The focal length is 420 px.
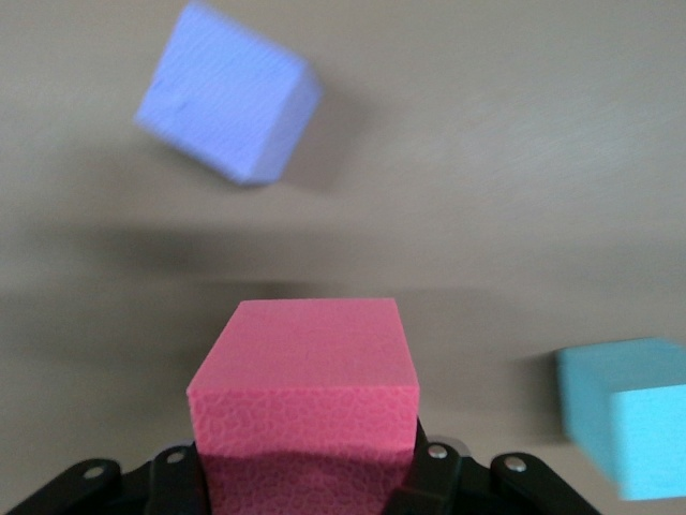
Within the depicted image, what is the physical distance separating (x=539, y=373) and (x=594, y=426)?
0.132ft

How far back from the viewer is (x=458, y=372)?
0.865ft

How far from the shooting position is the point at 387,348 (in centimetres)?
12.7

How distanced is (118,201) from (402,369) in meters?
0.225

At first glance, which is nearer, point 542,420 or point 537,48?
point 537,48

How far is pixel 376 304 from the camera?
162 mm

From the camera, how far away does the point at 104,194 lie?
10.22 inches

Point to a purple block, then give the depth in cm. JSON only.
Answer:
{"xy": [227, 90], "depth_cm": 18.1}

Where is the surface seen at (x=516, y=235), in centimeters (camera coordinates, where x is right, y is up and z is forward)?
(10.3, 1.4, 24.9)

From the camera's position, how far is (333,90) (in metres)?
0.243

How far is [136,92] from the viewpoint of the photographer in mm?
249

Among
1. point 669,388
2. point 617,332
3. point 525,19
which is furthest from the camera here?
point 617,332

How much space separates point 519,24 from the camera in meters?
0.232

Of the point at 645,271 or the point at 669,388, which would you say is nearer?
the point at 669,388

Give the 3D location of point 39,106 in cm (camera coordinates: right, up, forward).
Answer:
(-19.0, 9.4, 25.4)

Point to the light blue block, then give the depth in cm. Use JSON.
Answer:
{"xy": [632, 412], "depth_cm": 21.1}

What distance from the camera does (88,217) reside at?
0.262m

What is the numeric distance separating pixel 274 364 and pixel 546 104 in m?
0.216

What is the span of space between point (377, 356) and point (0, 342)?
0.290m
